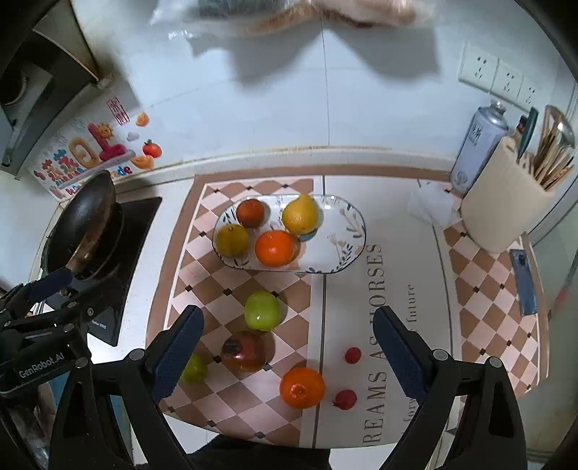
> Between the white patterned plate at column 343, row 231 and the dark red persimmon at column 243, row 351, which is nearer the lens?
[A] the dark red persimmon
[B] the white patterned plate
A
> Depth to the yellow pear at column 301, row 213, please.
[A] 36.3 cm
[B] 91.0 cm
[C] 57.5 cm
A
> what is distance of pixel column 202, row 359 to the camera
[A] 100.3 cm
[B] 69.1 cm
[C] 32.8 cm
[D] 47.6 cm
C
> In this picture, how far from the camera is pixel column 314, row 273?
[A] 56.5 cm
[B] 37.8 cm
B
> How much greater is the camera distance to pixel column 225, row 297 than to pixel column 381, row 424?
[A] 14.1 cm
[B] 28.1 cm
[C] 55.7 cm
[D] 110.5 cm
A
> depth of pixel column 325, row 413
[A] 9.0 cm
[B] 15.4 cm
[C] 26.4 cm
C
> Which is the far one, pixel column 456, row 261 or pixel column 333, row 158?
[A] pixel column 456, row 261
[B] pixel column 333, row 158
B
